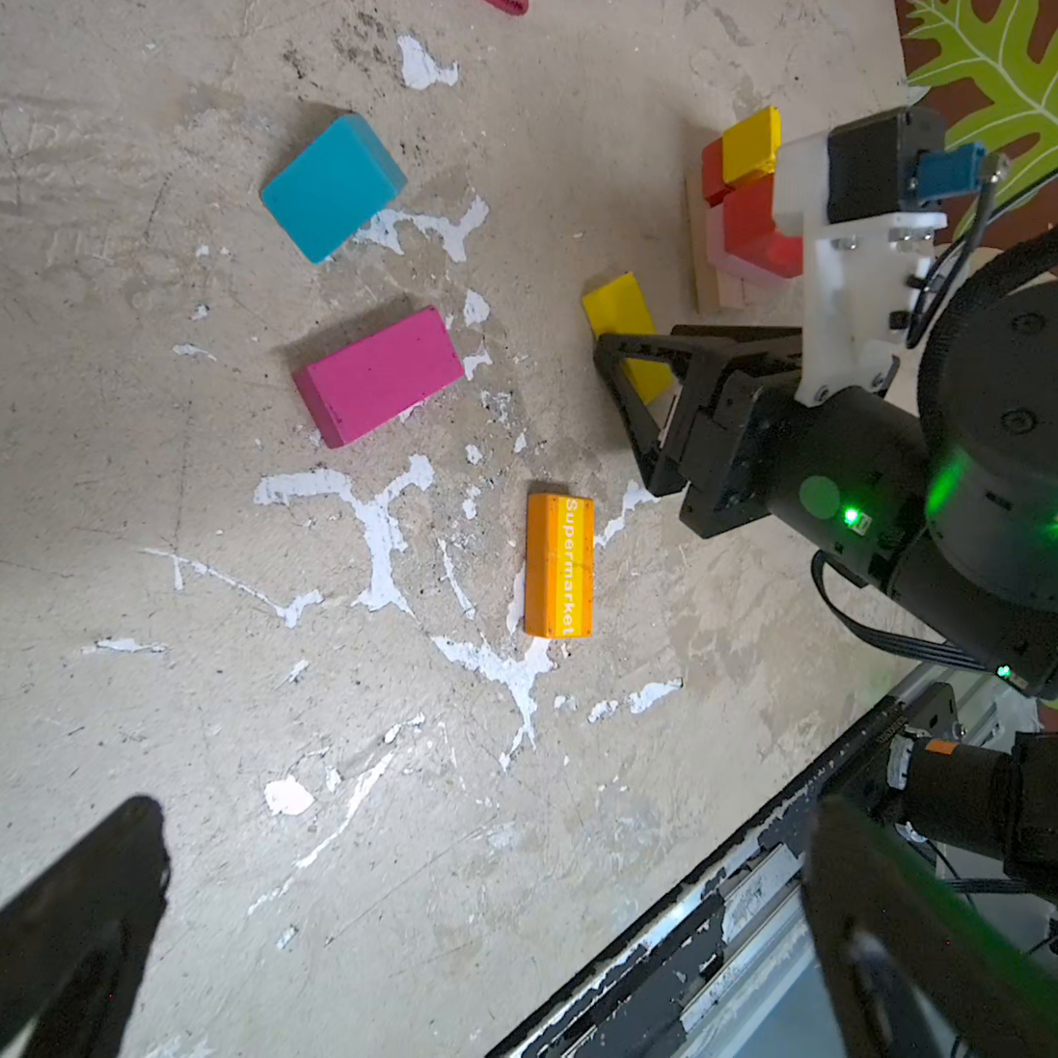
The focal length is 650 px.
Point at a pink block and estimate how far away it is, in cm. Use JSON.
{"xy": [395, 368], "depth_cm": 24.2}
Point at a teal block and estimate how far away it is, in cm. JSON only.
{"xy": [344, 179], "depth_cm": 22.9}
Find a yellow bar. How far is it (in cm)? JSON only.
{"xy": [556, 513], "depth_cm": 28.5}
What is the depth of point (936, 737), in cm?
48.1
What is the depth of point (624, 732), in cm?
31.8
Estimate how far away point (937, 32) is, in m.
0.63
